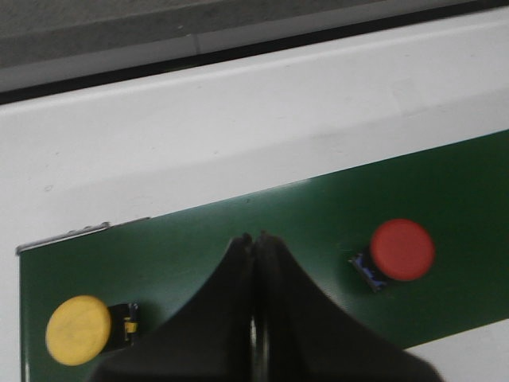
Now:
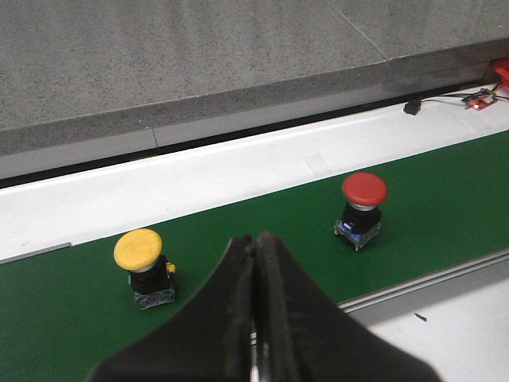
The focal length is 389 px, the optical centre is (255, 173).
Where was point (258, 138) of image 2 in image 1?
[332, 48]
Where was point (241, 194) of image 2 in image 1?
[310, 136]
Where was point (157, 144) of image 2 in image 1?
[199, 51]
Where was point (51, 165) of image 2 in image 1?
[65, 76]
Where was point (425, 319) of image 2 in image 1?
out of view
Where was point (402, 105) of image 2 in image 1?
out of view
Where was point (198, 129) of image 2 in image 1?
[254, 33]
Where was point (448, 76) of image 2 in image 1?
out of view
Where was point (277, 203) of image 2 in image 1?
[374, 182]
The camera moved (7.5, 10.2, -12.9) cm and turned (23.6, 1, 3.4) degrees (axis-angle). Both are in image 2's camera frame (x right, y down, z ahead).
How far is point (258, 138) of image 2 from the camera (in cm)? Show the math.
Match in image 1: (332, 48)
Lens distortion: small
With the camera's turn undone = (332, 48) rotated by (-23.6, -1, -3.4) degrees = (319, 209)
Disparity in y = 209 - 138 = 71 px
Pixels from centre = 209 - 173 = 36 px
Depth = (focal length · move down - pixels from centre · move ahead) / disparity = (389 · 10.2 - 36 · (-12.9)) / 71 = (3967.8 - (-464.4)) / 71 = 4432.2 / 71 = 62.4 cm
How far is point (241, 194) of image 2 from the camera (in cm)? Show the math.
Match in image 1: (310, 136)
Lens distortion: small
With the camera's turn undone = (310, 136) rotated by (-23.6, -1, -3.4) degrees = (308, 297)
Disparity in y = 297 - 194 = 103 px
Pixels from centre = 297 - 173 = 124 px
Depth = (focal length · move down - pixels from centre · move ahead) / disparity = (389 · 10.2 - 124 · (-12.9)) / 103 = (3967.8 - (-1599.6)) / 103 = 5567.4 / 103 = 54.1 cm
